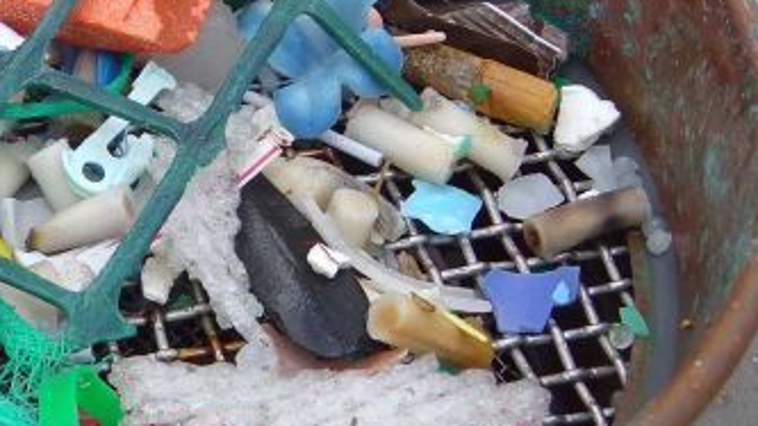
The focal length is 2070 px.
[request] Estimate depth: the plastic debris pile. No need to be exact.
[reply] approx. 14 inches
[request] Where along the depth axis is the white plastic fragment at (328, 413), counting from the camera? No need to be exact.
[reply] approx. 13 inches
